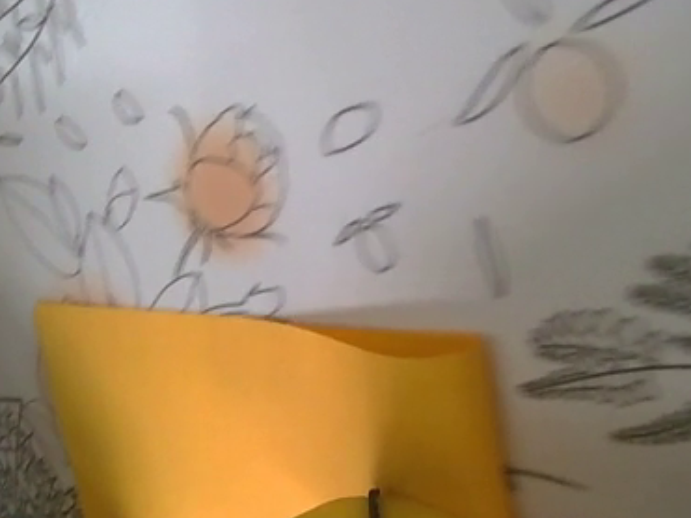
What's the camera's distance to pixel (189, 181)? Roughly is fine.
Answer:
101 mm
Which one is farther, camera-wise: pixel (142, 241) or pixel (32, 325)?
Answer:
Pixel (32, 325)
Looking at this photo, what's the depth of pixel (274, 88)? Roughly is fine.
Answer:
88 mm
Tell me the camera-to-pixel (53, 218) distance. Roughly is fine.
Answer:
124 mm
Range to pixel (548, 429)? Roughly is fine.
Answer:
77 mm
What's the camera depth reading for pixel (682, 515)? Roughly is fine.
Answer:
70 mm
